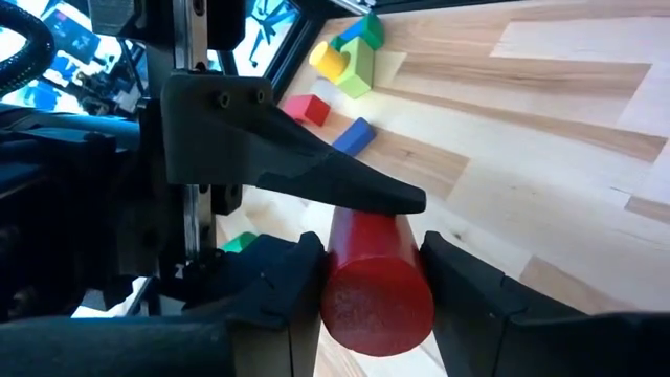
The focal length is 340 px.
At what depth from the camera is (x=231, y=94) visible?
106 mm

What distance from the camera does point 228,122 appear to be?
100 millimetres

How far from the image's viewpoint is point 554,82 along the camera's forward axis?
0.231 metres

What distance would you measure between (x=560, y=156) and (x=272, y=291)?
21.3 centimetres

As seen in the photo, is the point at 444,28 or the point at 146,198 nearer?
the point at 146,198

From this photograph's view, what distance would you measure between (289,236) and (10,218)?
30.2cm

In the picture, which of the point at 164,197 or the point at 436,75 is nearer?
the point at 164,197

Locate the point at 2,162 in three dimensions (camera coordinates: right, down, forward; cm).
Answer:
(-8.9, -0.8, 8.9)

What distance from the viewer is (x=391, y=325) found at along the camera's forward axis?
86mm

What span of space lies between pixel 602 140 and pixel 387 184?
16.8cm

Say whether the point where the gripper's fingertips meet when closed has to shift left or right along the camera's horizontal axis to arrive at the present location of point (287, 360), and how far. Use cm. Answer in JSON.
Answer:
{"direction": "left", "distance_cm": 1.9}

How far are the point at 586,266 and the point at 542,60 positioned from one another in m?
0.151

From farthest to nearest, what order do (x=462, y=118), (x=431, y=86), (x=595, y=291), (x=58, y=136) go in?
(x=431, y=86) > (x=462, y=118) > (x=595, y=291) > (x=58, y=136)

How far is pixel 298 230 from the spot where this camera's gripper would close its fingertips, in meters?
0.270

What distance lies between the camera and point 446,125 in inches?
11.16

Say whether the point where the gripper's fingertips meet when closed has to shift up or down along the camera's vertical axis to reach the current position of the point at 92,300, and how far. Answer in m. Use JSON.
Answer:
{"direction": "down", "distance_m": 0.017}

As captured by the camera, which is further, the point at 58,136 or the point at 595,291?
the point at 595,291

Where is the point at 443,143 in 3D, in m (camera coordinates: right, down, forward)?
(0.086, -0.039, 0.279)

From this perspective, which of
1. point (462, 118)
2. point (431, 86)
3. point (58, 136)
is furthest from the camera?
point (431, 86)

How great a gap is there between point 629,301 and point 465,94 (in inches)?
7.23

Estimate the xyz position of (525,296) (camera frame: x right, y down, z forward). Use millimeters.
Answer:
(36, 20, 65)

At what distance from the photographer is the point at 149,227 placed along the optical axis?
117mm

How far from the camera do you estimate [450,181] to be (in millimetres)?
260

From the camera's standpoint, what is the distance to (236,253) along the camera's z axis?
0.471 ft

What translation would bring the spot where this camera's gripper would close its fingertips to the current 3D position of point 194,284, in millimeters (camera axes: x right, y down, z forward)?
(-64, 15, 16)

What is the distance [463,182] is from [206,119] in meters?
0.205

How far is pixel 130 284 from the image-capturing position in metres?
0.119
